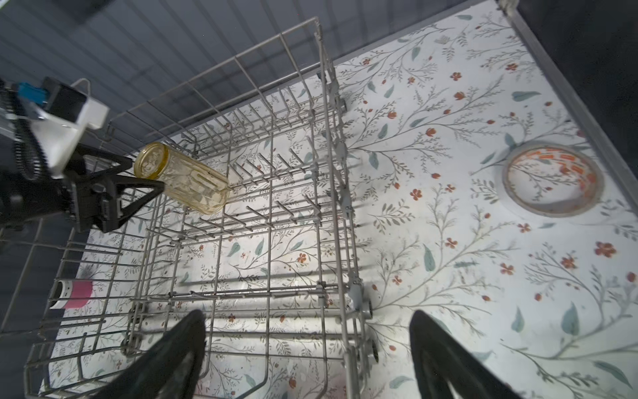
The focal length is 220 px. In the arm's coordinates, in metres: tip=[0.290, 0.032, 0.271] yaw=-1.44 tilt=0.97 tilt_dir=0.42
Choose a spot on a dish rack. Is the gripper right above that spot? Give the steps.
Dish rack: at (286, 309)
Spot straight below the gripper: (376, 310)
Error right in the picture ~ -0.144 m
Error up in the picture ~ 0.002 m
Picture right, in the arm's axes = (cos(yaw), sin(yaw)) = (cos(-1.44), sin(-1.44)) = (0.130, -0.991)
Picture up, in the arm's axes = (-sin(yaw), cos(yaw)) = (0.991, 0.130)
Move = error right * picture right + error up * picture up = -0.144 * (0.130, -0.991) + 0.002 * (0.991, 0.130) = (-0.017, 0.143) m
New position = tip + move = (0.290, 0.032) + (-0.017, 0.143) = (0.273, 0.175) m
Length of the move = sqrt((-0.017)**2 + 0.143**2) = 0.144 m
Lined up (within 0.02 m)? 0.144 >= 0.02, so no
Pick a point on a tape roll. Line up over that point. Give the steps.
Tape roll: at (550, 183)
Spot straight below the gripper: (376, 310)
Error right in the picture ~ 0.235 m
Error up in the picture ~ 0.136 m
Picture right, in the arm's axes = (cos(yaw), sin(yaw)) = (cos(-1.44), sin(-1.44)) = (0.130, -0.991)
Picture up, in the arm's axes = (-sin(yaw), cos(yaw)) = (0.991, 0.130)
Move = error right * picture right + error up * picture up = 0.235 * (0.130, -0.991) + 0.136 * (0.991, 0.130) = (0.165, -0.215) m
New position = tip + move = (0.290, 0.032) + (0.165, -0.215) = (0.455, -0.183) m
Length of the move = sqrt(0.165**2 + (-0.215)**2) = 0.271 m
Lined up to begin with (within 0.02 m)? 0.271 >= 0.02, so no
